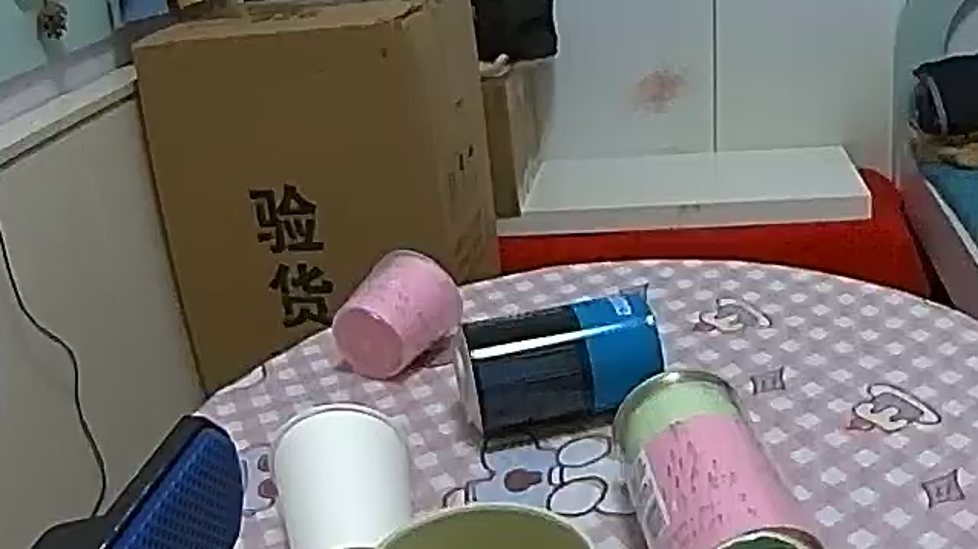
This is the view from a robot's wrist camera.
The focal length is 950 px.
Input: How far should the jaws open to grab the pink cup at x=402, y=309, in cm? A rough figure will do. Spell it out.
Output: Six centimetres.
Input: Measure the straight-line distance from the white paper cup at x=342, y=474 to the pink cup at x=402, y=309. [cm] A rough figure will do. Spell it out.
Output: Twenty centimetres.
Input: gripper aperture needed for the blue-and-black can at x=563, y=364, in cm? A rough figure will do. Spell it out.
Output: Seven centimetres.
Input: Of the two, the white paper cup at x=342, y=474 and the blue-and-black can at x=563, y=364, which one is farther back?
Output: The blue-and-black can.
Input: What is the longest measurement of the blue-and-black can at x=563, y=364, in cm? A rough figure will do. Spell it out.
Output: Eleven centimetres.
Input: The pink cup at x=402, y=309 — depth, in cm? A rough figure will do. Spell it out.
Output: Fifty-nine centimetres.
